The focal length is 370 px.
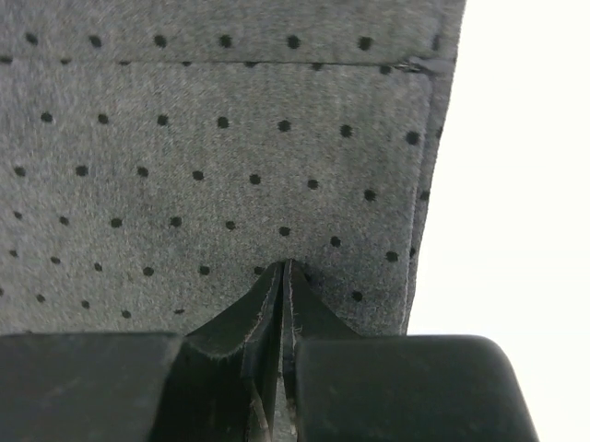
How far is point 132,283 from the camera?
0.547ft

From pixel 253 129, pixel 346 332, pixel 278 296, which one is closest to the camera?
pixel 346 332

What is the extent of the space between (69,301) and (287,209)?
11.8cm

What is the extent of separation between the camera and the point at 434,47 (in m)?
0.125

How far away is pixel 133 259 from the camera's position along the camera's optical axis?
16.3 centimetres

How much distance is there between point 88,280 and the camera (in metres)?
0.169

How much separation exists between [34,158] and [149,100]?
59mm

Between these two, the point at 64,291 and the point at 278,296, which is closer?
the point at 278,296

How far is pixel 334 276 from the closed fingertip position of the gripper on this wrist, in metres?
0.021

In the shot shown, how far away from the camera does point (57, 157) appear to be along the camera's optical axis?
15.1 centimetres

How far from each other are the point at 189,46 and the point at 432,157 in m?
0.100

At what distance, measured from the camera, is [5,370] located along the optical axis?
31 mm

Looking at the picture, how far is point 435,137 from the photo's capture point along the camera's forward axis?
0.134 m

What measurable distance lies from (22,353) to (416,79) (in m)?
0.133

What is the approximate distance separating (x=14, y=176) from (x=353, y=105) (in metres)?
0.147

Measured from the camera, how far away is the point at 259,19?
0.127 m

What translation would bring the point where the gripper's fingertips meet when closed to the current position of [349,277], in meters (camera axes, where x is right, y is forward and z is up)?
(0.027, 0.005, -0.004)

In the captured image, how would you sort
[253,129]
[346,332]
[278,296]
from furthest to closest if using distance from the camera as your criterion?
[253,129] → [278,296] → [346,332]

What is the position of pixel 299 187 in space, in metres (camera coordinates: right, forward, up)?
(0.000, 0.145, 0.014)

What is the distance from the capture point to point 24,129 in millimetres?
149

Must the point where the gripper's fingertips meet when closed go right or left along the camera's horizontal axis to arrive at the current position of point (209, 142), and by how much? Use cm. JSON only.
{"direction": "left", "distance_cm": 3.0}

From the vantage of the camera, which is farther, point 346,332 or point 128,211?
point 128,211

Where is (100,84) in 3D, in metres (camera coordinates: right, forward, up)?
(-0.078, 0.141, 0.055)

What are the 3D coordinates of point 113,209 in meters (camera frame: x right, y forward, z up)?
(-0.080, 0.156, 0.006)

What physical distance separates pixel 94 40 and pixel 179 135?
0.047 meters

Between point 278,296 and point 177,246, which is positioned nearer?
point 278,296

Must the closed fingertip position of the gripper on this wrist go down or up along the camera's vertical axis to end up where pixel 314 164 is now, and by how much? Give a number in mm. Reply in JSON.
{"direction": "up", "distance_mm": 42}
